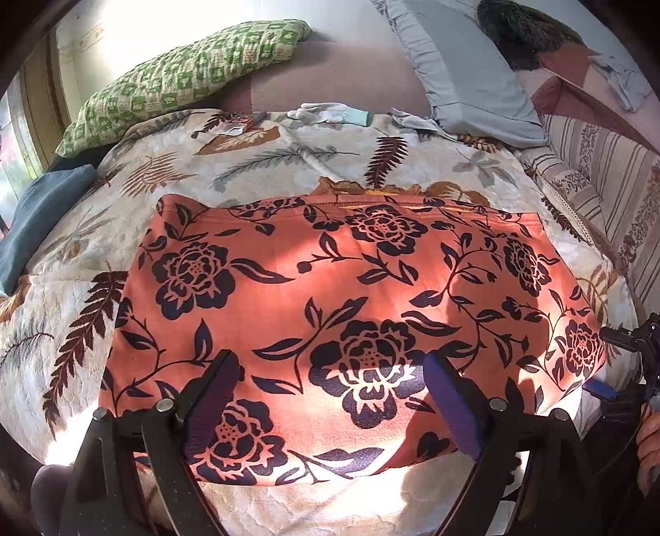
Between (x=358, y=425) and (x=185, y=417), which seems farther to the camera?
(x=358, y=425)

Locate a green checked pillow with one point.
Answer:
(182, 78)

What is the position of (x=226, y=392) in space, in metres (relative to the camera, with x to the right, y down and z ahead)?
(-0.043, 0.045, 0.092)

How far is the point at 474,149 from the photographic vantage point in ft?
1.442

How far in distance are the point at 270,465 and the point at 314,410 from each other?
41mm

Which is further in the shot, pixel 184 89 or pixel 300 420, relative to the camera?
pixel 184 89

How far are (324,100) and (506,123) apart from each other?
17.27 inches

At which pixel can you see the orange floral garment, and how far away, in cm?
[330, 280], 18.5 cm

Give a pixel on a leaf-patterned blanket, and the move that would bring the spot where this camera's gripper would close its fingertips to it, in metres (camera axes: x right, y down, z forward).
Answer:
[289,149], offset (-0.065, -0.257, 0.243)

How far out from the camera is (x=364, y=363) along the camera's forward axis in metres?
0.147

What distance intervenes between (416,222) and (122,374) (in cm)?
28.0

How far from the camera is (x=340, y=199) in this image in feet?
0.860

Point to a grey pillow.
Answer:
(466,70)

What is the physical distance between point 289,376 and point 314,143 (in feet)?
1.276

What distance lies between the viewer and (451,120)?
0.413 m

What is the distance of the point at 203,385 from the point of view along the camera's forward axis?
80 mm

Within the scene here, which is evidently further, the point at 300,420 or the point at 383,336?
the point at 383,336

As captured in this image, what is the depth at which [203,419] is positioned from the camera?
0.070 m

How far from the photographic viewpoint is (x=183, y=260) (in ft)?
0.600

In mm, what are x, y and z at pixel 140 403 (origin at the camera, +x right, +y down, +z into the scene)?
(-120, 76, 114)

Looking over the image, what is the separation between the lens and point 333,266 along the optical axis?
0.630 feet
